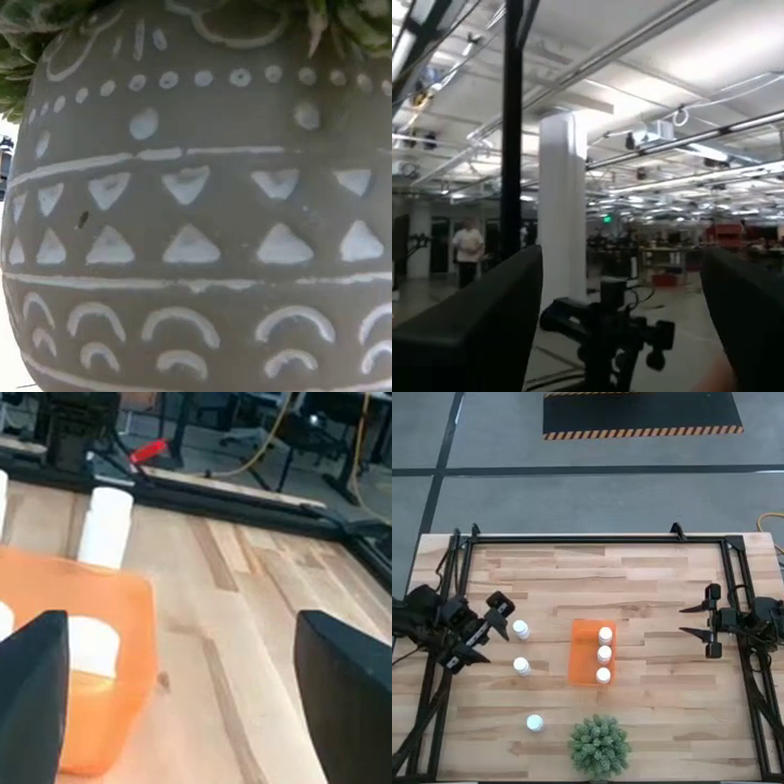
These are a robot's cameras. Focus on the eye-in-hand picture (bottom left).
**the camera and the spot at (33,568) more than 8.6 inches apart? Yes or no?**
Yes.

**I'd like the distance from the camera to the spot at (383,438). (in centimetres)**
424.8 centimetres, roughly.

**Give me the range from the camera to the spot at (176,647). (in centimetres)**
48.0 centimetres or so.

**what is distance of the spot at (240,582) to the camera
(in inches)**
The camera is 24.7 inches from the spot at (240,582).

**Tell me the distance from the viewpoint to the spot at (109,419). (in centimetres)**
About 71.3 centimetres from the camera.

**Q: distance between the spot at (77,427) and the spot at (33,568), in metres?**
About 0.353 metres, straight-line.

